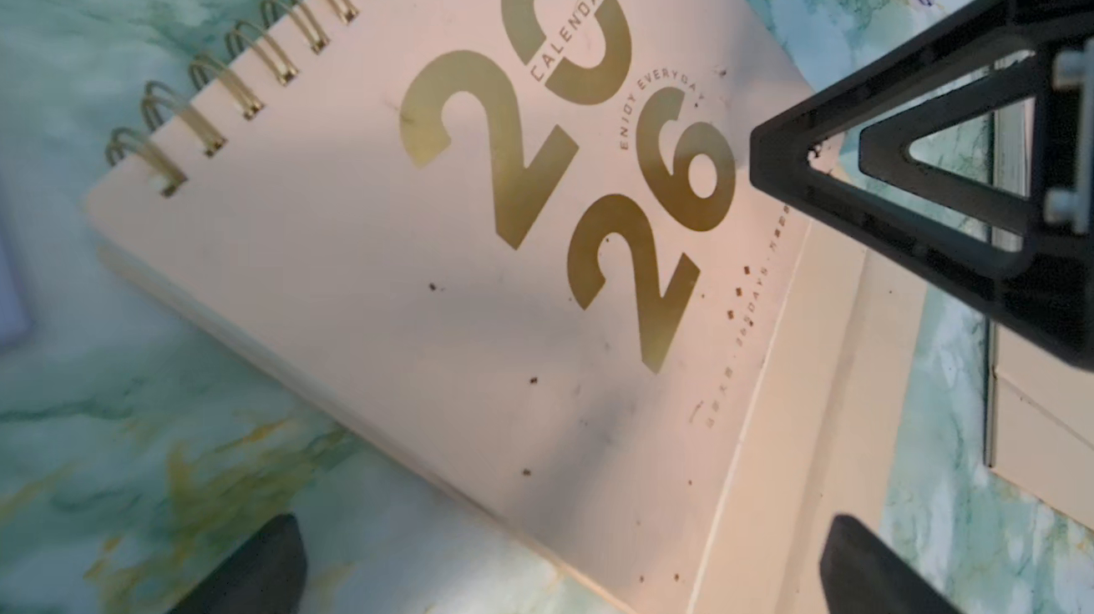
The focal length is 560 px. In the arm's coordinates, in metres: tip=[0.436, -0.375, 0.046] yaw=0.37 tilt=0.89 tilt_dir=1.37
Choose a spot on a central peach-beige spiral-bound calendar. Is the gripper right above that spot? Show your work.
Central peach-beige spiral-bound calendar: pixel (448, 205)
Spot straight below the gripper: (483, 516)
Offset right in the picture: about -0.012 m
Offset up in the picture: about 0.059 m
Picture right, in the arm's axes = (cos(yaw), sin(yaw)) = (cos(0.37), sin(0.37)) = (0.932, 0.362)
Picture up, in the arm's axes = (-sin(yaw), cos(yaw)) = (-0.362, 0.932)
Move = offset right * picture right + offset up * picture up = -0.012 * (0.932, 0.362) + 0.059 * (-0.362, 0.932) = (-0.033, 0.051) m
Target = tip + move = (0.436, -0.375) + (-0.033, 0.051) = (0.403, -0.324) m
Distance to move = sqrt((-0.033)^2 + 0.051^2) = 0.061 m
Lined up (within 0.02 m)? 0.061 >= 0.02, so no
